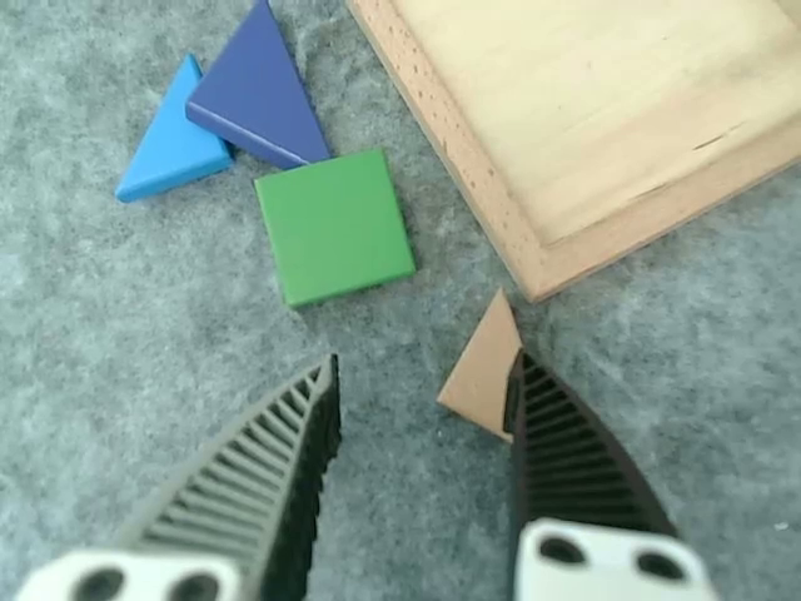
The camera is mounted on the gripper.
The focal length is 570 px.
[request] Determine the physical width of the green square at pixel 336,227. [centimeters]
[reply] Somewhere near 3.0 cm.
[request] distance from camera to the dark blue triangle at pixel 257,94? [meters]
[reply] Its depth is about 0.145 m.
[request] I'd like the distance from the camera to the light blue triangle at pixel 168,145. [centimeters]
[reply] Estimated at 14.8 cm.
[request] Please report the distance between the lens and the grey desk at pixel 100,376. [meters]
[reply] About 0.143 m from the camera.
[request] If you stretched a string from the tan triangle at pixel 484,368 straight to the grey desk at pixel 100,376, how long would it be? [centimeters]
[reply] roughly 9.5 cm
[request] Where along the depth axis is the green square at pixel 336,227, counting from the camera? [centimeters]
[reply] Around 13.1 cm.
